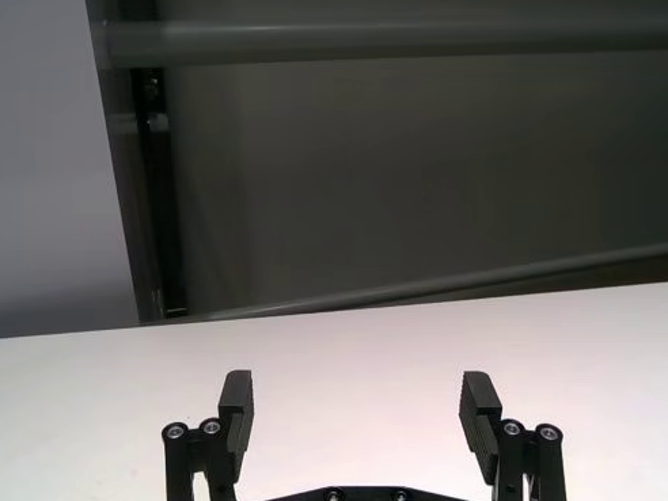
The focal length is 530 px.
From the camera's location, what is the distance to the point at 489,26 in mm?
655

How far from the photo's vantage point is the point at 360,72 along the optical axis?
2.768 ft

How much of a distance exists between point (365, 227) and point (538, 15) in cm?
47.0

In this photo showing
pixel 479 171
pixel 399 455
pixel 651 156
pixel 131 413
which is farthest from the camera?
pixel 651 156

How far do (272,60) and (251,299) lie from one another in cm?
45.3

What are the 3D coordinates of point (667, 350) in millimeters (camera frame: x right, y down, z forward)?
(247, 74, 395)

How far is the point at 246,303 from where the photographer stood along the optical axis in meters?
0.935

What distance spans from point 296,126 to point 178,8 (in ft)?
0.794

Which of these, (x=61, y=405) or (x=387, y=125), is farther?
(x=387, y=125)

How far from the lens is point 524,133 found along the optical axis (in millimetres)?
968

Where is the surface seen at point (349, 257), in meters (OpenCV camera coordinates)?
(0.028, 0.012, 0.954)

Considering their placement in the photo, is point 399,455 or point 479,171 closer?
point 399,455

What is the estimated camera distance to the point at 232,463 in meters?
0.147

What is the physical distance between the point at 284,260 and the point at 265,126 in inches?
9.04

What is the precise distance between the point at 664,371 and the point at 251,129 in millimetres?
643

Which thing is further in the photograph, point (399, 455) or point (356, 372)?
point (356, 372)

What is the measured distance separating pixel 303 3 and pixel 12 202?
1.728 ft

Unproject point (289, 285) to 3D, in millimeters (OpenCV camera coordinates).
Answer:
(-78, 62, 943)

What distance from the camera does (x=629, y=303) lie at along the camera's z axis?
18.43 inches

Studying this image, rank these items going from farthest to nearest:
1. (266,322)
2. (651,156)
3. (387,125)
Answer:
(651,156)
(387,125)
(266,322)

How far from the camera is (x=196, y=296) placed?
0.925 m

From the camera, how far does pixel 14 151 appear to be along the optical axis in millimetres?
423

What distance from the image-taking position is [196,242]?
888 millimetres
